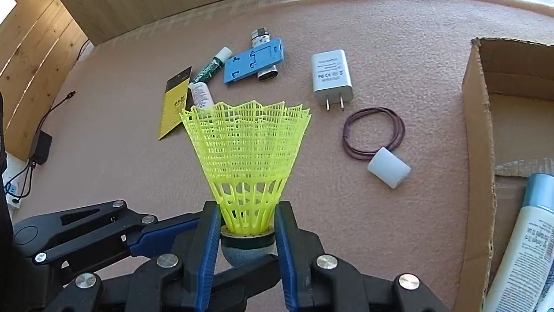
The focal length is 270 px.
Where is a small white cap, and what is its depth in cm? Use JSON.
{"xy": [386, 164], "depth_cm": 19.0}
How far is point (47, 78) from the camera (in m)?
0.595
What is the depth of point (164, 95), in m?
0.369
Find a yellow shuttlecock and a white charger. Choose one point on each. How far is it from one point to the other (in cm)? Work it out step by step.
Yellow shuttlecock: at (246, 146), depth: about 12.1 cm
White charger: at (329, 66), depth: about 24.1 cm
Offset across the image: about 10.5 cm
Depth offset = 24.1 - 12.1 = 12.0 cm
Distance = sqrt(offset across the image^2 + depth offset^2) = sqrt(10.5^2 + 12.0^2) = 15.9 cm
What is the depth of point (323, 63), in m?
0.245
